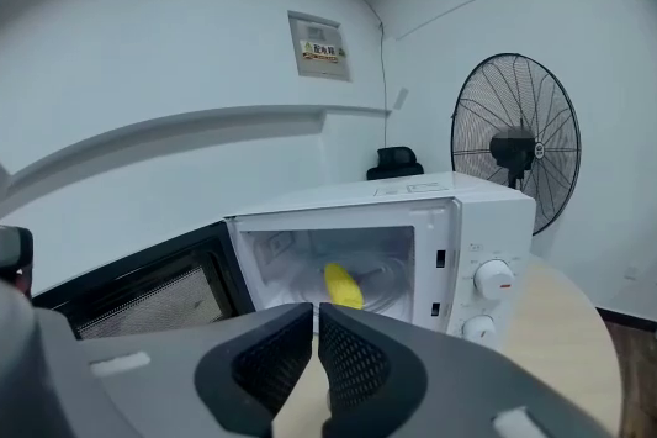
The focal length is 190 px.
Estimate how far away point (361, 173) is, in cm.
137.7
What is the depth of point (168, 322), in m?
0.224
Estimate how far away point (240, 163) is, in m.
1.054
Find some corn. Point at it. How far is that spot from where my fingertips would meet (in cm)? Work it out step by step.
Where the fingertips would meet: pixel (307, 301), depth ≈ 10.7 cm
Corn: pixel (343, 285), depth ≈ 32.0 cm
Ahead = object depth − fingertip depth = 32.0 − 10.7 = 21.3 cm
Right of the fingertips ≈ 5.0 cm
Down from the fingertips ≈ 7.6 cm
Straight-line distance = √(ahead² + right² + down²) = √(21.3² + 5.0² + 7.6²) = 23.2 cm
